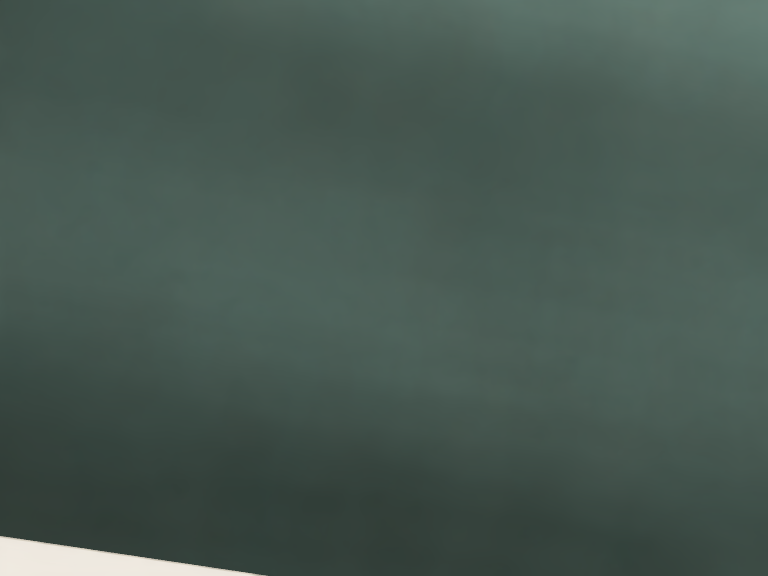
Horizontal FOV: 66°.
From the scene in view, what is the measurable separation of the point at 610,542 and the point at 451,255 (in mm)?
512

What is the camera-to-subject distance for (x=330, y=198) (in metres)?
0.92

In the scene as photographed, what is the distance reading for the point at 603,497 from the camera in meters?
0.93

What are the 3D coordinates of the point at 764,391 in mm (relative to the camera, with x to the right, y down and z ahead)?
(617, 168, 958)

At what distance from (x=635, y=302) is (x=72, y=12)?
98.8cm

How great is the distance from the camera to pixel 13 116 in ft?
2.91

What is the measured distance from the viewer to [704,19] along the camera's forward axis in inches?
39.00

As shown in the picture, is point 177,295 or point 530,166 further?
point 530,166

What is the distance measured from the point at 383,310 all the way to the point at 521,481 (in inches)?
13.41

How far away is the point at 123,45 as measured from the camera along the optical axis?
907mm

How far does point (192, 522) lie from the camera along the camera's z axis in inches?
34.28

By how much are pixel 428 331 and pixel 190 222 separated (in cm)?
40.1

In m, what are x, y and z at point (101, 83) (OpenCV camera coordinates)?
(-0.431, -0.312, 0.900)

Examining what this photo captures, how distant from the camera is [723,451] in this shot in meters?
0.95

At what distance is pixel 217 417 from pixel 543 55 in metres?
0.77

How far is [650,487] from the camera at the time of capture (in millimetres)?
932

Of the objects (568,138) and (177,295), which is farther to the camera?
(568,138)

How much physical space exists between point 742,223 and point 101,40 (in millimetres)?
1061

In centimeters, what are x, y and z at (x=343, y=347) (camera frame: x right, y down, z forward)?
(-6.2, 9.1, 90.6)

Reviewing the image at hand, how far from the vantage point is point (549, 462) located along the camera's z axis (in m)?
0.92

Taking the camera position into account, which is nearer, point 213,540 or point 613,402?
point 213,540
